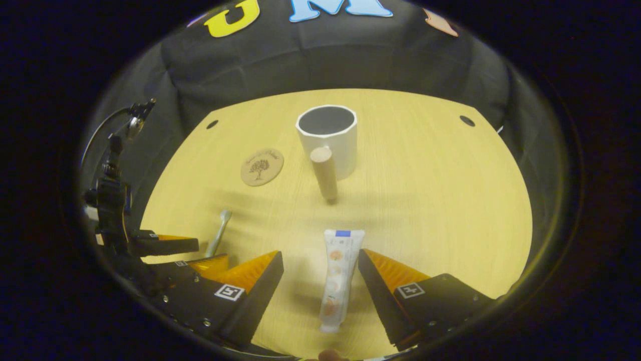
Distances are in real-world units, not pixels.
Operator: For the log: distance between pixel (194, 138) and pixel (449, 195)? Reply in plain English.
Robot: Measured point to point, pixel (194, 138) and pixel (449, 195) are 676 mm apart.
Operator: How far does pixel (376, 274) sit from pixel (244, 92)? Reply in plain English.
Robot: The distance of pixel (244, 92) from pixel (376, 274) is about 749 mm.
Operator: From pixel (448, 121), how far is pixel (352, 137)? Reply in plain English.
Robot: The 3D distance between pixel (448, 121) and pixel (352, 137) comes to 313 mm.
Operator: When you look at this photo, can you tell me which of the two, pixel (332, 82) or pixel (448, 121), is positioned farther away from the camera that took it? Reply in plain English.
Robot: Ranking pixel (332, 82) and pixel (448, 121) by depth, the farther comes out as pixel (332, 82).
